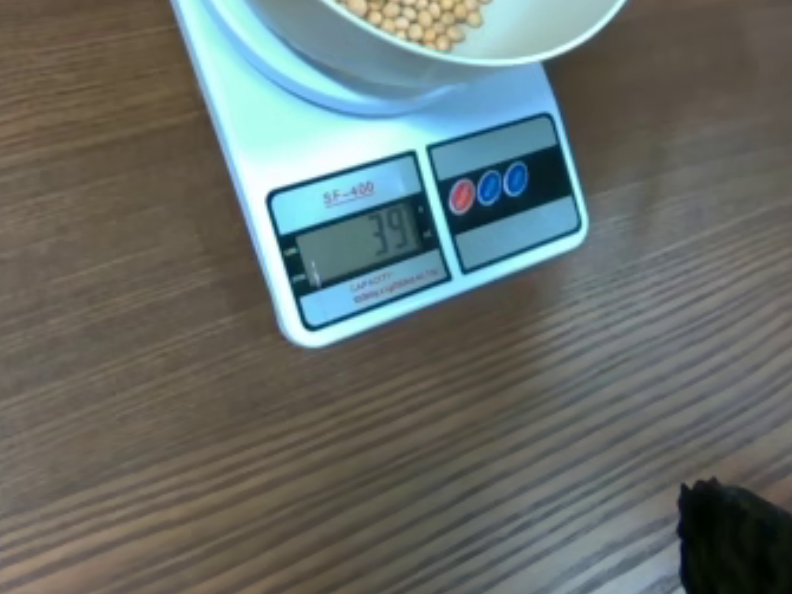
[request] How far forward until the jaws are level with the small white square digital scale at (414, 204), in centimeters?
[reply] 21.5 cm ahead.
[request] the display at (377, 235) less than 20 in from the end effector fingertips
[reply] Yes.
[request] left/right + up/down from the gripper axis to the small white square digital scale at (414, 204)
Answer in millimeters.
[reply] The sideways and vertical offset from the gripper's axis to the small white square digital scale at (414, 204) is 28 mm to the right and 49 mm down.
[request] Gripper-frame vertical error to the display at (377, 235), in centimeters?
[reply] In the gripper frame, the vertical correction needed to align with the display at (377, 235) is 5.7 cm down.
